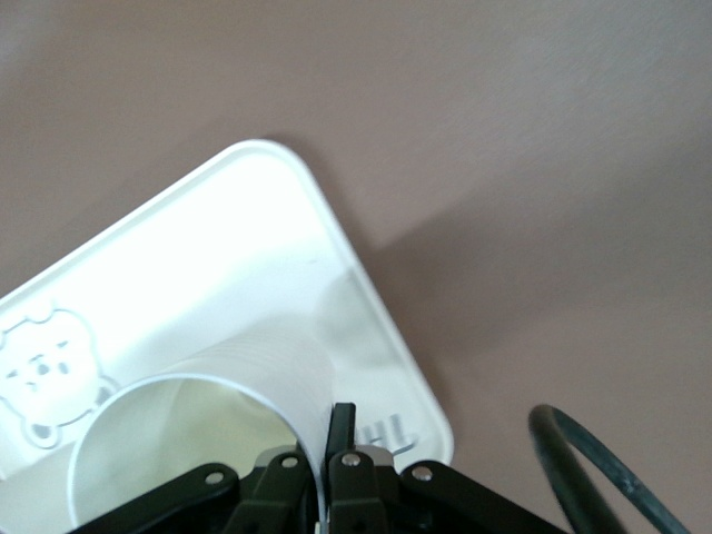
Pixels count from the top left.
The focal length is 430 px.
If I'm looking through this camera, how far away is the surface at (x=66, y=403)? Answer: 0.296 m
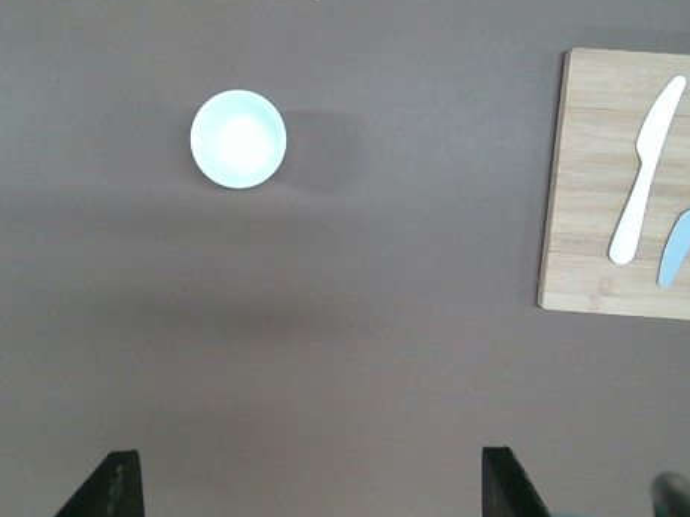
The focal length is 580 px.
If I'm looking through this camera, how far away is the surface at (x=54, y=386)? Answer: 0.580 m
